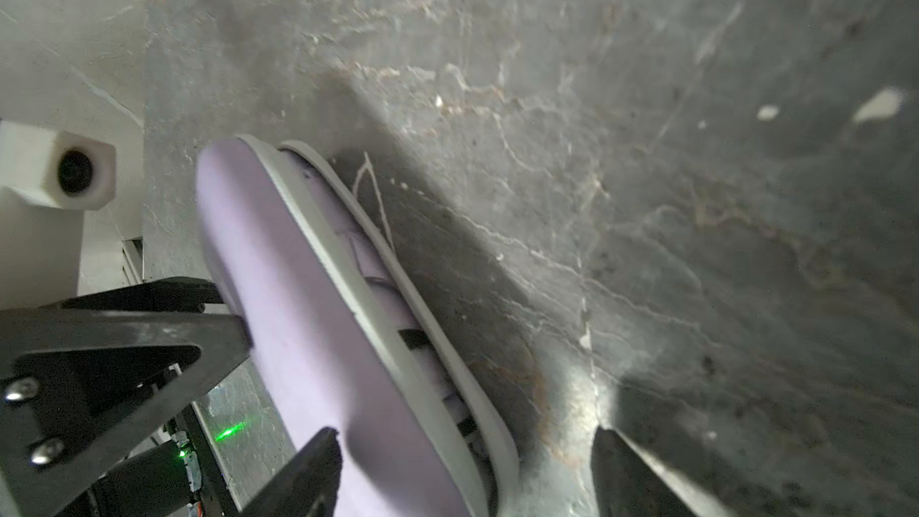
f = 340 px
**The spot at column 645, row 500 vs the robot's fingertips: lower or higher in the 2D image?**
Lower

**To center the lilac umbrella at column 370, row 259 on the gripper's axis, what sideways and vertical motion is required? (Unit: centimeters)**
3.9 centimeters to the left / 2.6 centimeters up

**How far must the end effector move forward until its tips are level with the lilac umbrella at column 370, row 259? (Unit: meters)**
Approximately 0.052 meters

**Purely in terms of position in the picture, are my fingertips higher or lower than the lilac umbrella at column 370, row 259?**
Lower

